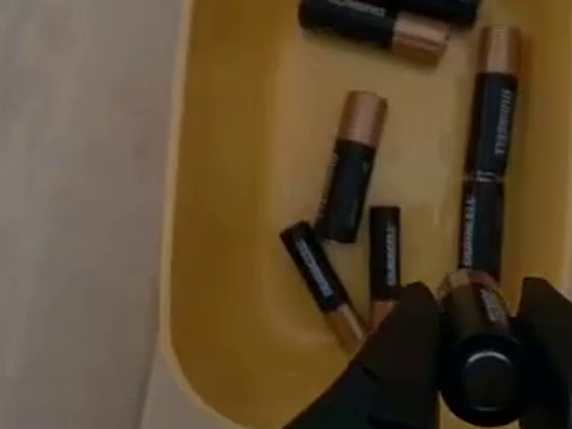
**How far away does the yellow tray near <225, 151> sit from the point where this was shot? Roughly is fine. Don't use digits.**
Eighteen centimetres

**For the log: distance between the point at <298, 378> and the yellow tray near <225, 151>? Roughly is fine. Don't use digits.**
Seven centimetres

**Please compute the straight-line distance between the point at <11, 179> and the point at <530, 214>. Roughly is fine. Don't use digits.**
Seventeen centimetres

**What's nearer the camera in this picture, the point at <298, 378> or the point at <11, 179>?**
The point at <298, 378>

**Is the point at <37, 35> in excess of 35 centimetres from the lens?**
No

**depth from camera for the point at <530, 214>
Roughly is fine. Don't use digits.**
Seventeen centimetres

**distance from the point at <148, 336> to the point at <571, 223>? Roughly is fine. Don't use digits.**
Fourteen centimetres

